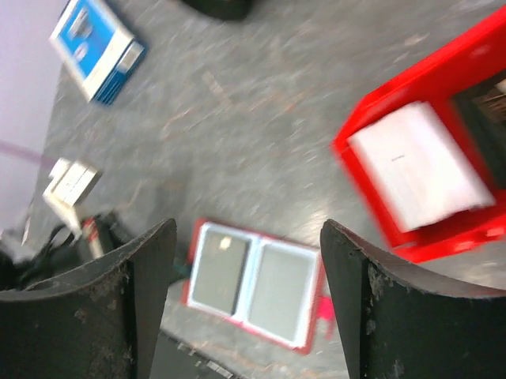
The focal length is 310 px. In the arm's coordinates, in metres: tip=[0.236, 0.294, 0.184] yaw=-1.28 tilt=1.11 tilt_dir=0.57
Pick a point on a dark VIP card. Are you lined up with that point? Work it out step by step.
Dark VIP card: at (480, 104)
Going straight down, the gripper lands at: (337, 231)
Error right in the image ≈ 0.122 m
Error up in the image ≈ 0.098 m
Image right, in the arm's axes = (cos(yaw), sin(yaw)) = (cos(-1.28), sin(-1.28)) = (0.287, -0.958)
Image up, in the arm's axes = (-sin(yaw), cos(yaw)) = (0.958, 0.287)
Move = error right * image right + error up * image up = 0.122 * (0.287, -0.958) + 0.098 * (0.958, 0.287) = (0.129, -0.089) m
New position = tip + move = (0.236, 0.294) + (0.129, -0.089) = (0.365, 0.205) m
Length of the move = sqrt(0.129^2 + (-0.089)^2) = 0.157 m
Lined up (within 0.02 m)? 0.157 >= 0.02, so no
